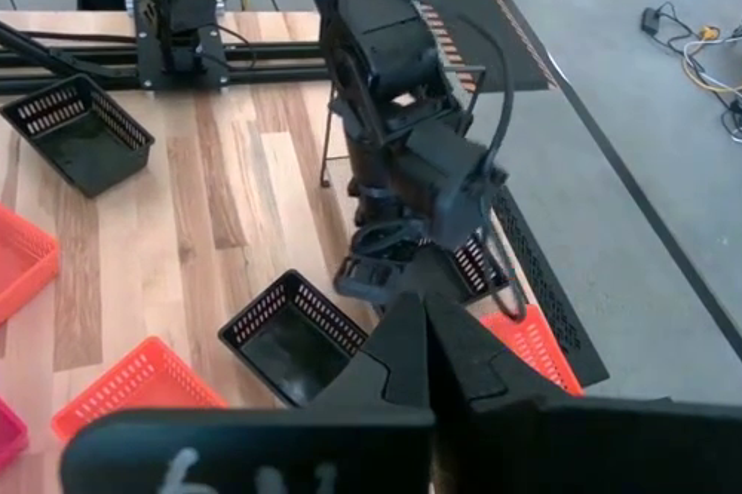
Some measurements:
Prompt: distance from camera to the red-orange basket located at [527, 337] (metres)?
Response: 0.536 meters.

Prompt: is the black basket located at [71, 122] thinner than 0.2 meters across
Response: Yep.

Prompt: Determine the distance from the red-orange basket located at [527, 337] to the black basket located at [71, 122]. Use metres.
Response: 0.663 meters.

